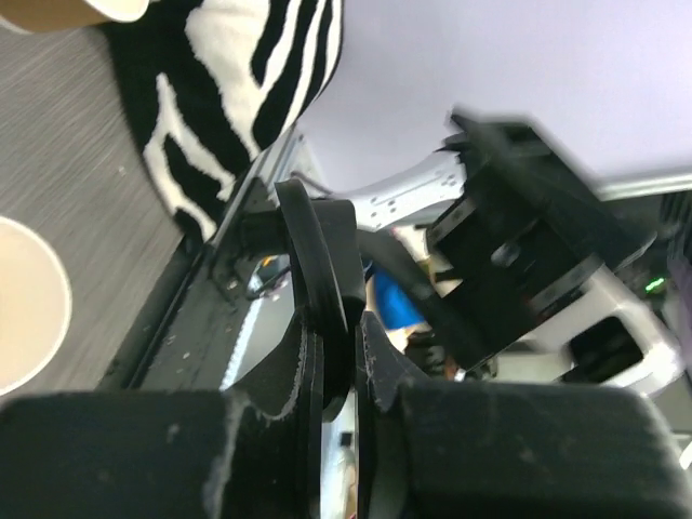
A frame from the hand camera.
(1) Distance from point (238, 287) to point (577, 383)?
[A] 0.216 metres [B] 0.412 metres
Solution: B
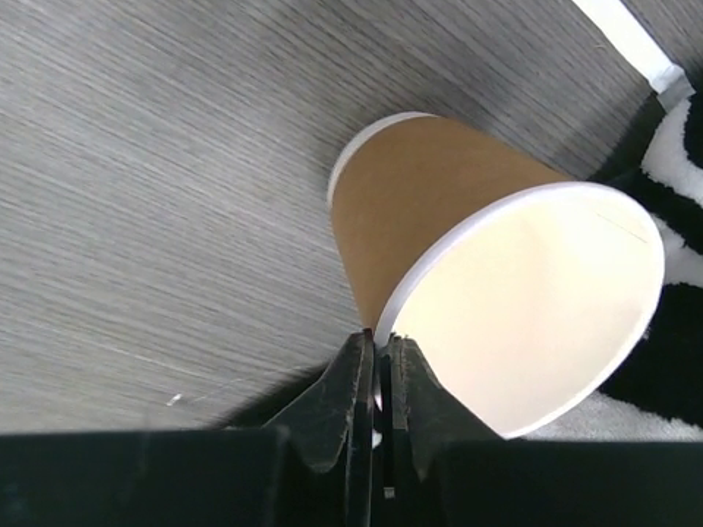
(2) Distance from point (612, 381) to point (333, 410)?
[A] 0.091 metres [B] 0.259 metres [C] 0.436 metres [D] 0.154 metres
Solution: D
